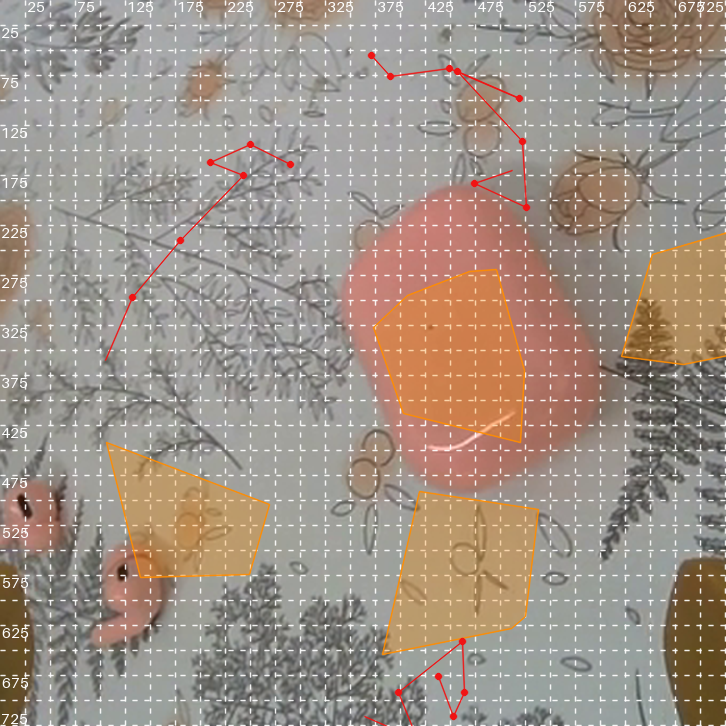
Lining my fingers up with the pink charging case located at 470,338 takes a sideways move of 2 cm right.
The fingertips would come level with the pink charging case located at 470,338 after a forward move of 7 cm.
